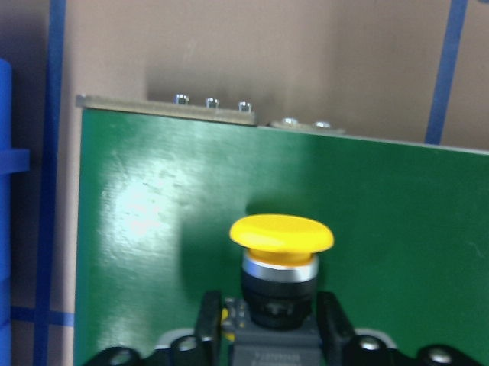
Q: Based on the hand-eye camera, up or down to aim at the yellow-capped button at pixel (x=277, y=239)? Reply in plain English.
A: That's a move up.
